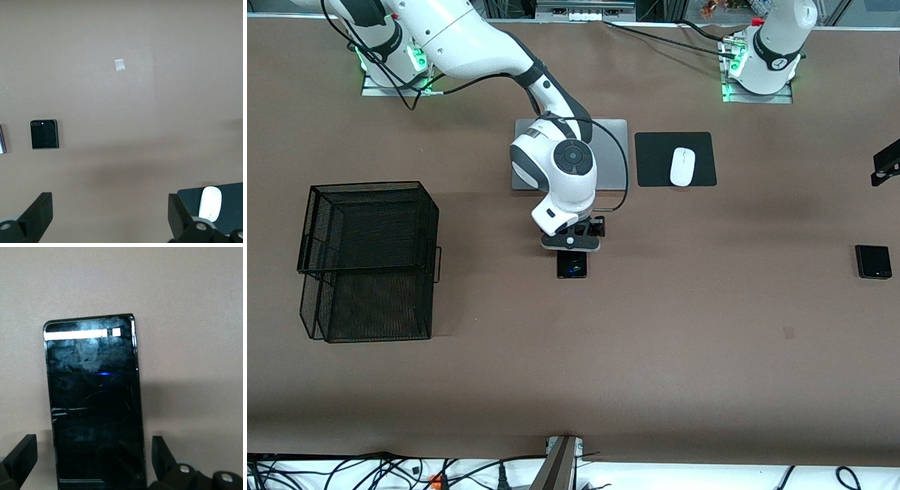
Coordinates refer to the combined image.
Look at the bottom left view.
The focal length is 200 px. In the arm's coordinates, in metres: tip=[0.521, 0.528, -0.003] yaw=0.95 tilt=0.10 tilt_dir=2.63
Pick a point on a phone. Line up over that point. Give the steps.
Phone: at (93, 399)
Going straight down, the gripper lands at: (95, 440)
Error right in the image ≈ -0.001 m
Error up in the image ≈ 0.036 m
Image right, in the arm's axes = (cos(yaw), sin(yaw)) = (cos(0.95), sin(0.95)) = (0.582, 0.813)
Image up, in the arm's axes = (-sin(yaw), cos(yaw)) = (-0.813, 0.582)
Move = error right · image right + error up · image up = -0.001 · (0.582, 0.813) + 0.036 · (-0.813, 0.582) = (-0.030, 0.020) m
Goal = tip + move = (0.521, 0.528) + (-0.030, 0.020) = (0.491, 0.548) m
Length of the move = √((-0.030)² + 0.020²) = 0.036 m
Already lined up (within 0.02 m)? 0.036 ≥ 0.02, so no
